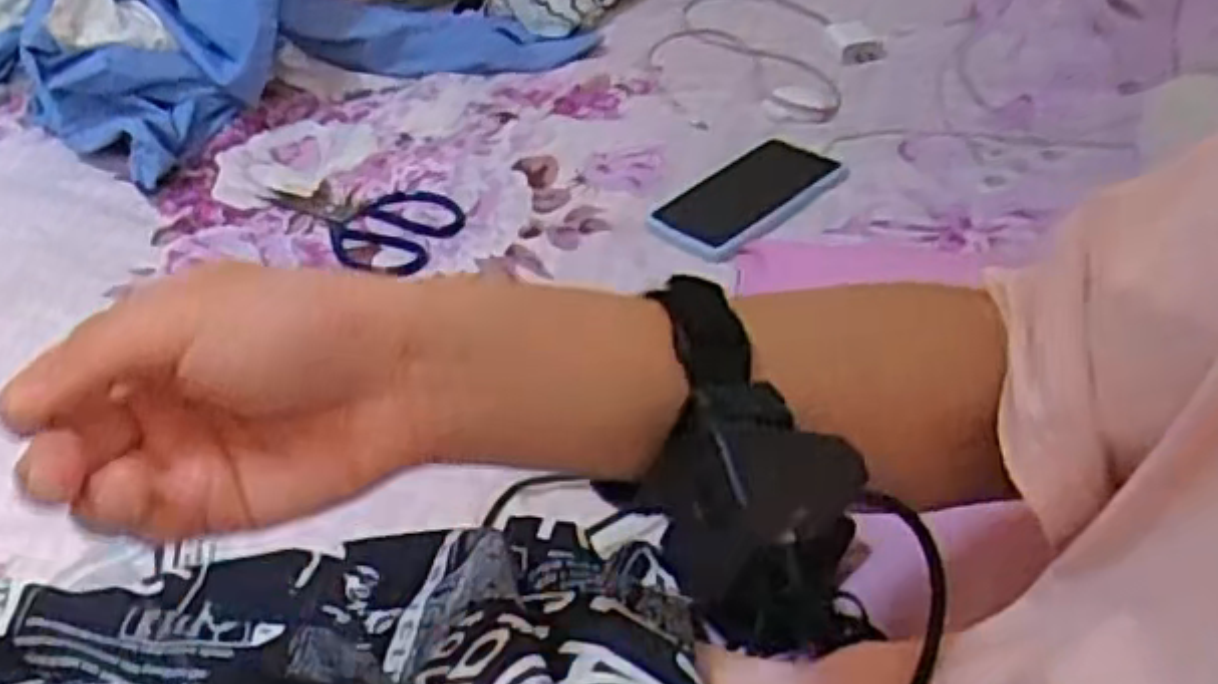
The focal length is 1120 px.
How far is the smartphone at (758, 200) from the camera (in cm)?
90.4
